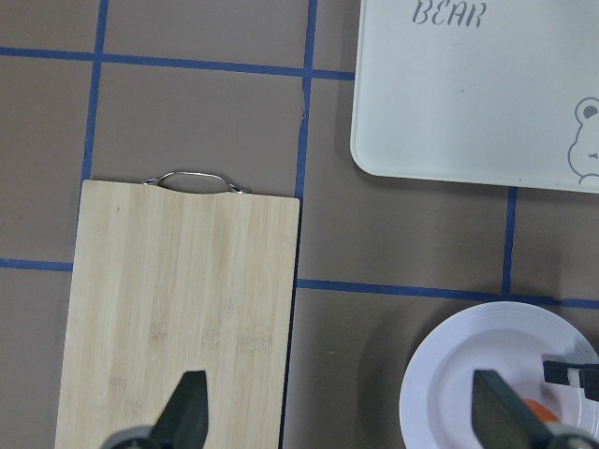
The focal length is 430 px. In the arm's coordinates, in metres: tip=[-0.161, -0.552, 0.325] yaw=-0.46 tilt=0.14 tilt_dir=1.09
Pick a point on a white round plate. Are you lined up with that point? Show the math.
White round plate: pixel (508, 339)
Where the gripper would land: (313, 288)
Offset right in the picture ~ 0.210 m
Offset up in the picture ~ -0.056 m
Picture right, in the arm's axes = (cos(yaw), sin(yaw)) = (cos(-0.46), sin(-0.46)) = (0.896, -0.444)
Picture up, in the arm's axes = (-sin(yaw), cos(yaw)) = (0.444, 0.896)
Move = offset right * picture right + offset up * picture up = 0.210 * (0.896, -0.444) + (-0.056) * (0.444, 0.896) = (0.163, -0.143) m
Goal = tip + move = (-0.161, -0.552) + (0.163, -0.143) = (0.002, -0.695) m
Length of the move = sqrt(0.163**2 + (-0.143)**2) = 0.217 m
Lined up (within 0.02 m)? 0.217 >= 0.02, so no
